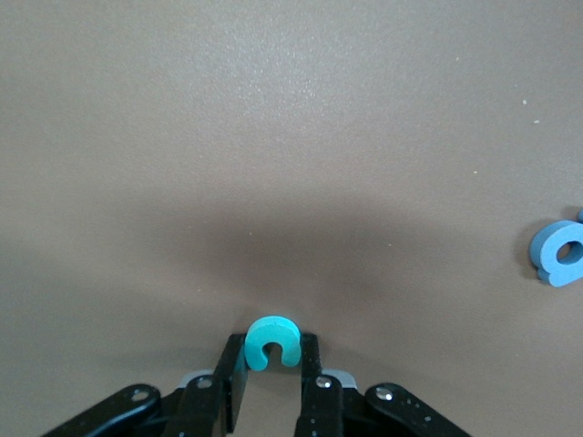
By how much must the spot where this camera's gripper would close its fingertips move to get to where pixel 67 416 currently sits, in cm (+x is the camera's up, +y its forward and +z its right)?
(-2.9, 0.0, -9.6)

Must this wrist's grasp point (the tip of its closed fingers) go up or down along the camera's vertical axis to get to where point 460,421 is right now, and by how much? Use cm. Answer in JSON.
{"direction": "down", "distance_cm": 3.2}

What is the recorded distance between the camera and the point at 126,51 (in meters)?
0.14

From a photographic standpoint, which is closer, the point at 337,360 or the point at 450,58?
the point at 450,58

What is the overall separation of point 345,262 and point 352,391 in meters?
0.05

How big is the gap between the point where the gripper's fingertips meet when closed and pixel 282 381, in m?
0.01

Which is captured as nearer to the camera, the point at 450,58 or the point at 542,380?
the point at 450,58

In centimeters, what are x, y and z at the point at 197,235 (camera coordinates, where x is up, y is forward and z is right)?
(-0.5, 14.9, -4.1)

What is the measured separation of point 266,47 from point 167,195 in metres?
0.07

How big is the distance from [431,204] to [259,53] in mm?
92

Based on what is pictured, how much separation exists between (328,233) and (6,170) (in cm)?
13.5

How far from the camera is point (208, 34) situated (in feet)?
0.44

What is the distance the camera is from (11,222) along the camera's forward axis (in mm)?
148

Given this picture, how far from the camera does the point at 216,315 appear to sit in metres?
0.16

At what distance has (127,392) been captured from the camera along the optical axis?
109mm

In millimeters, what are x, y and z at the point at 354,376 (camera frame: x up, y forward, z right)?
(-71, 162, 28)

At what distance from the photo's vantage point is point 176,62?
137mm

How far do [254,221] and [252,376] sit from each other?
7.2 centimetres

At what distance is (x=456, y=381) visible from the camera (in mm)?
162

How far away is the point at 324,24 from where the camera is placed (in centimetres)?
13.4

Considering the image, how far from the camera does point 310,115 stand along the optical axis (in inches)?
5.53

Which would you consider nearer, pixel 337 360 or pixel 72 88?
pixel 72 88

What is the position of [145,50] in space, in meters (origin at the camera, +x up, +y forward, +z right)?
(0.067, 0.136, -0.058)

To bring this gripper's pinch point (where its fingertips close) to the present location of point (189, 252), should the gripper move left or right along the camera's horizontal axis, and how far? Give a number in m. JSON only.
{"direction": "left", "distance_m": 0.035}

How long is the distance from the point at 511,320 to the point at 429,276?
0.04 m
